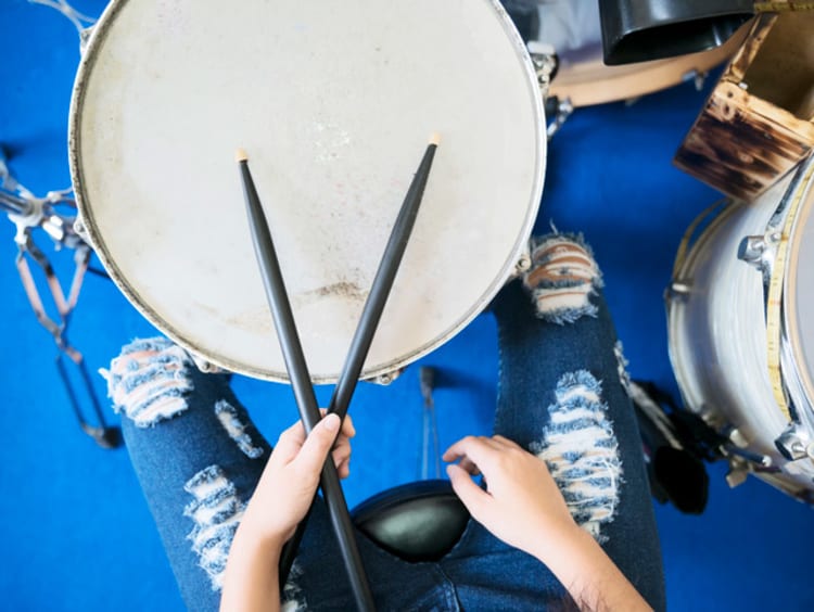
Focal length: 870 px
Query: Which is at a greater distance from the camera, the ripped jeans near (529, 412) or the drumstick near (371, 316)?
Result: The ripped jeans
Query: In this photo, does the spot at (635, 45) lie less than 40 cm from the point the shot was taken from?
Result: No
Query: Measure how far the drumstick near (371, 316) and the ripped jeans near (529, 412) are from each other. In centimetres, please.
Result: Approx. 22.7 cm
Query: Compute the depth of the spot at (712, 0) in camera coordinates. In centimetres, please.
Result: Approx. 70.0 cm
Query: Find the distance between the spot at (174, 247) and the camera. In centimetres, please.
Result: Approx. 72.2 cm
